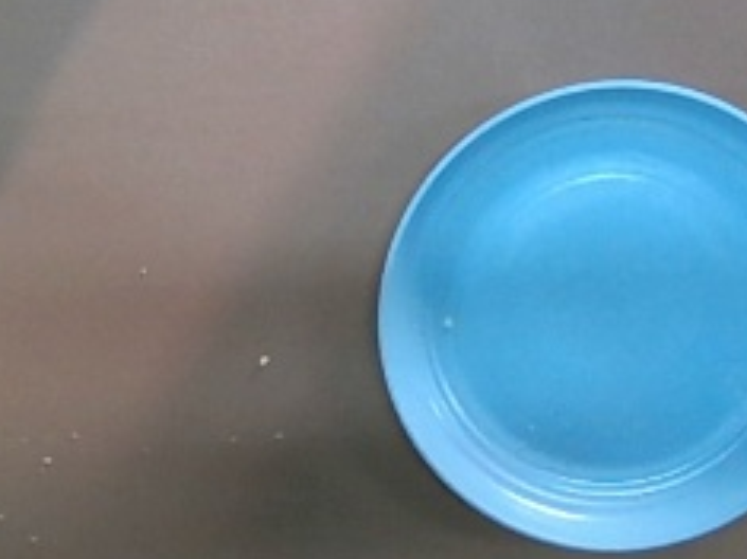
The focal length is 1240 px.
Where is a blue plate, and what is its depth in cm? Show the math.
Pixel: (615, 287)
Endpoints: (618, 84), (618, 547)
Size in the image = 547 - 84 = 463 px
True size: about 19.7 cm
Depth = focal length * true size / size in the image = 1240 * 19.7 / 463 = 52.8 cm
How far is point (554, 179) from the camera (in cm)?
52.0
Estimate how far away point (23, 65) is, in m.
0.51
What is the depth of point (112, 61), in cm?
51.0
